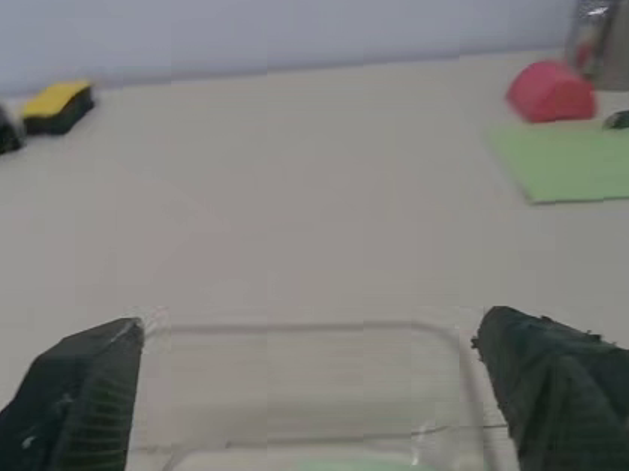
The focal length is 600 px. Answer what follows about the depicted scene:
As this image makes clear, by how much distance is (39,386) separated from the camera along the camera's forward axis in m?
0.068

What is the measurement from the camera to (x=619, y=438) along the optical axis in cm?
6.5

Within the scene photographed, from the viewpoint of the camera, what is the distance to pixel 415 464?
197mm

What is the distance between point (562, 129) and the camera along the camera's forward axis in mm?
433

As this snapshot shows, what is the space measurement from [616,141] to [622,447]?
39.3cm

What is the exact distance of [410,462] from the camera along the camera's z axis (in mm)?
198

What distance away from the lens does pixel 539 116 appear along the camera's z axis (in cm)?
44.2

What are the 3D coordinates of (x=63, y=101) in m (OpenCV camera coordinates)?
(-0.205, -0.110, 0.483)

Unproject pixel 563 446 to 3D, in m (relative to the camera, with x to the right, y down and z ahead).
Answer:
(0.031, 0.027, 0.075)

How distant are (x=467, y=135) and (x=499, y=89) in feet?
0.325

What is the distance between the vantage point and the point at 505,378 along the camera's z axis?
94 mm

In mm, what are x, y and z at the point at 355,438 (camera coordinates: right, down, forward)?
(14, 72, 206)

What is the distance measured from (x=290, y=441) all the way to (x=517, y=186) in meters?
0.228

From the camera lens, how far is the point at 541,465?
0.082 meters

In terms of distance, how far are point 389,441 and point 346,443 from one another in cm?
1.5

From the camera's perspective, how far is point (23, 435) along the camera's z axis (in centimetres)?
6.0

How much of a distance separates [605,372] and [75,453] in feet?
0.205
